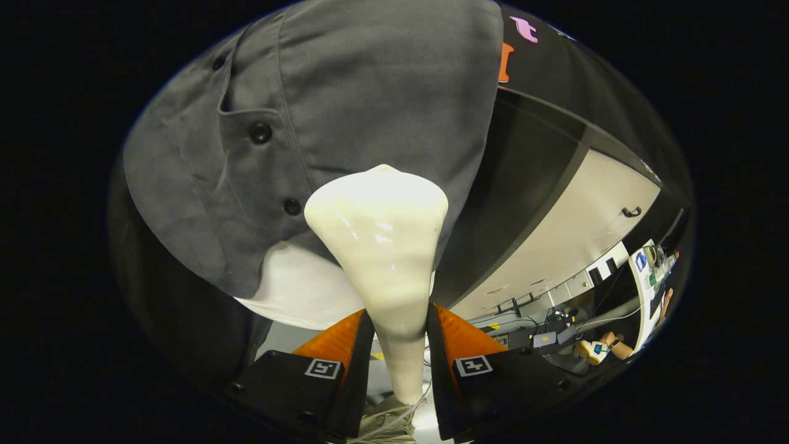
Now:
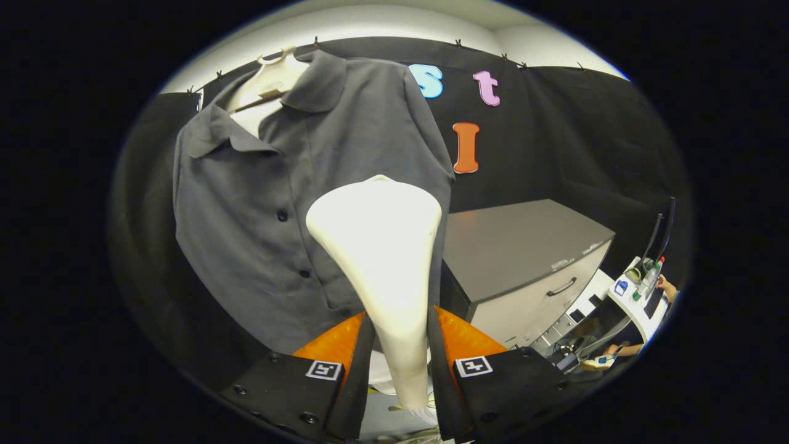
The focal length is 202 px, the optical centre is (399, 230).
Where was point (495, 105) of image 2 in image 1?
[533, 42]
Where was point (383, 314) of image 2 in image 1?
moved
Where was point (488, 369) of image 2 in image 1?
on the gripper
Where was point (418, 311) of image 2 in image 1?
moved
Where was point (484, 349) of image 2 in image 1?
on the gripper
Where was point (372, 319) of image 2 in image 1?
moved
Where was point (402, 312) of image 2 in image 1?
moved
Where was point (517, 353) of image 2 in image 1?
on the gripper
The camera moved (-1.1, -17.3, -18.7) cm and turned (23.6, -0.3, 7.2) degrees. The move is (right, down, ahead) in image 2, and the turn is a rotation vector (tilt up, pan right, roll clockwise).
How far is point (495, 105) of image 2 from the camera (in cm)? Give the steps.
Same point in image 1: (533, 42)
Lens distortion: too large to triangulate
Estimated depth: about 93.1 cm
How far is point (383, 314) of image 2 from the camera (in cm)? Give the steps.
Same point in image 1: it moved, so can't triangulate
Estimated depth: about 12.0 cm
